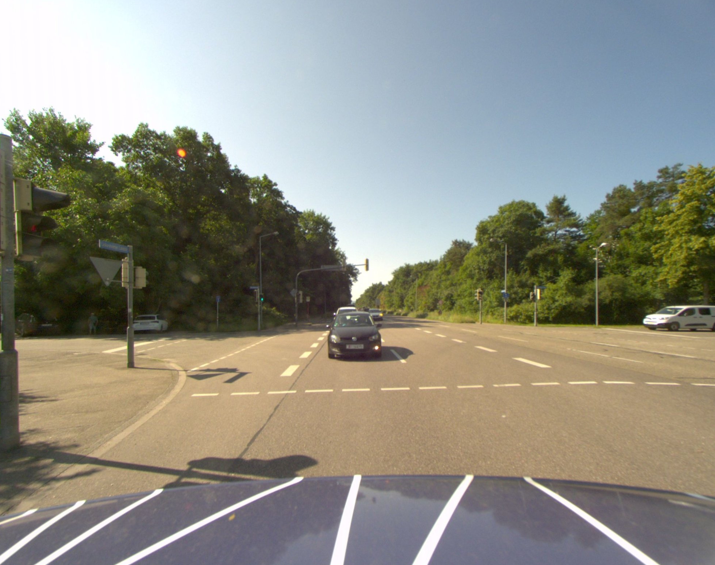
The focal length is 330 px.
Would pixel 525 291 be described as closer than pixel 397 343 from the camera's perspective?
No

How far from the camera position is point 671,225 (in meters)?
28.7

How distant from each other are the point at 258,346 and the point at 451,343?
28.1 ft

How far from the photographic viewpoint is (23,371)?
965 cm

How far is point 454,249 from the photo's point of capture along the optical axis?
6081 cm

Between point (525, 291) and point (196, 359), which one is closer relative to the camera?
point (196, 359)

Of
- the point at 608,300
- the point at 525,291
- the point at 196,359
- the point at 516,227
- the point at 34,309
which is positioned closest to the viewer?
the point at 196,359

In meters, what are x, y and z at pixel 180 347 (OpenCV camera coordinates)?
(-7.94, 2.97, 14.66)

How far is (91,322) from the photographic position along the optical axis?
23.5 metres

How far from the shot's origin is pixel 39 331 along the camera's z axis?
20.5m

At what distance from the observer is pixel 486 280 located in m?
46.3

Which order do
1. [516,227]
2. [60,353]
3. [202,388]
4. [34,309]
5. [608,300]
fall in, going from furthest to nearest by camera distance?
[516,227] → [608,300] → [34,309] → [60,353] → [202,388]

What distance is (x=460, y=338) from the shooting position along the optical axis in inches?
660

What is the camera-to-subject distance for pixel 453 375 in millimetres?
7631

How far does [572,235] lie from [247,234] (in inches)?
1575

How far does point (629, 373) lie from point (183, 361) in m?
13.1

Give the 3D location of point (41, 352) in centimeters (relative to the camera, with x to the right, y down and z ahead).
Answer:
(-1306, 293, 1349)

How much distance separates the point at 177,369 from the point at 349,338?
5103 millimetres

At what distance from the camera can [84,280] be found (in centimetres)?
2157

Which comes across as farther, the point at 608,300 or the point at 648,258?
the point at 648,258

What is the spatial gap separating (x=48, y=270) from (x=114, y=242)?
5.04 meters

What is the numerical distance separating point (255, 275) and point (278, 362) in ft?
109

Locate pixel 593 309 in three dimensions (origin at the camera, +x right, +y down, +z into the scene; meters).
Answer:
(23.40, 2.79, 32.77)
